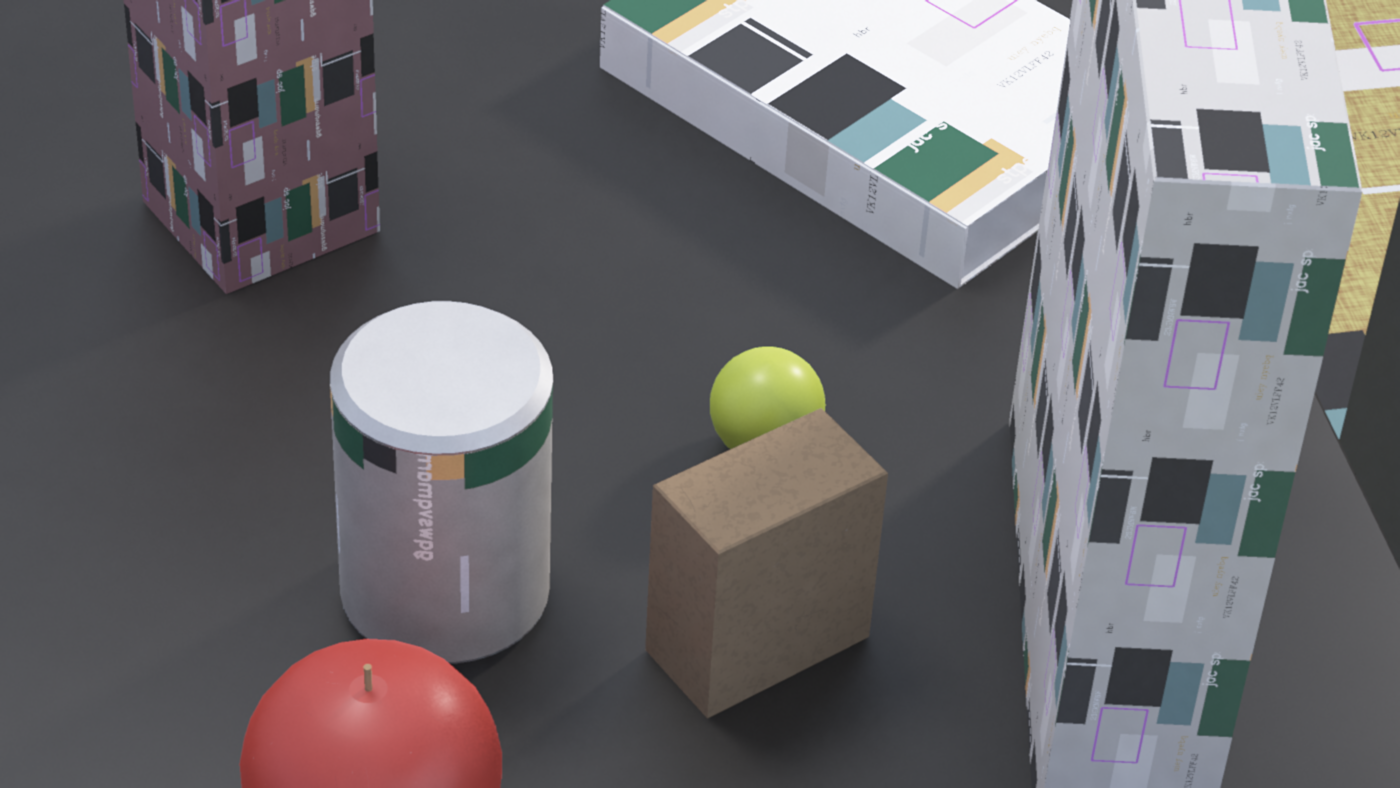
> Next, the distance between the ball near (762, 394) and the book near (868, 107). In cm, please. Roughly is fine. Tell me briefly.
It comes to 18 centimeters.
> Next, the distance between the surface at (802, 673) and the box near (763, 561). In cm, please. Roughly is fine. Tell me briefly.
It comes to 7 centimeters.
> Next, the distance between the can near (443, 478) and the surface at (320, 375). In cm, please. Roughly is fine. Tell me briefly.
It comes to 19 centimeters.
